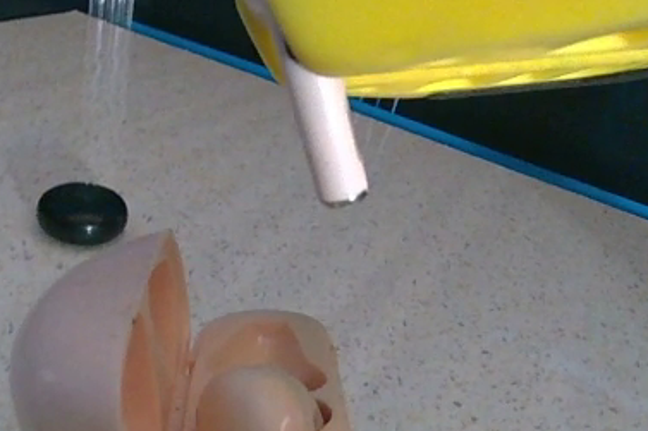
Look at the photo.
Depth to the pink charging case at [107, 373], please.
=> 6.2 centimeters
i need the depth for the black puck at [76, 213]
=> 35.9 centimeters
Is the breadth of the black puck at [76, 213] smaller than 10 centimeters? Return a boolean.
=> true
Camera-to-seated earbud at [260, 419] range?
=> 6.7 centimeters
